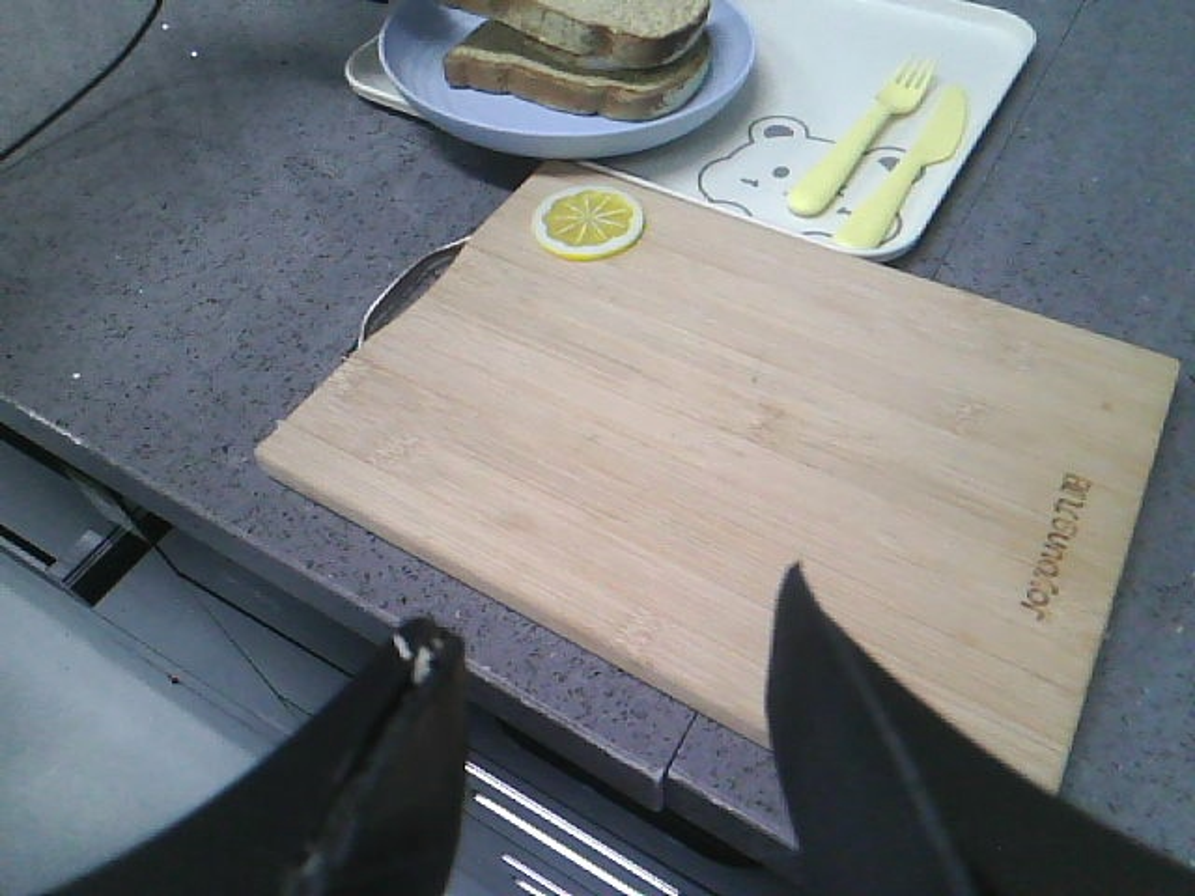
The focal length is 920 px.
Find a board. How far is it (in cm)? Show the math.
Position in the image: (749, 430)
Endpoints: (354, 355), (1112, 597)
Size in the image = sqrt((1112 - 354)^2 + (597 - 355)^2) = 796 px
Physical size ≈ 32.6 cm
Depth = focal length * physical size / size in the image = 920 * 32.6 / 796 = 37.7 cm
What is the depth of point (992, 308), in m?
0.42
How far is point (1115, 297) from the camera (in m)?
0.45
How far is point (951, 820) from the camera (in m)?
0.07
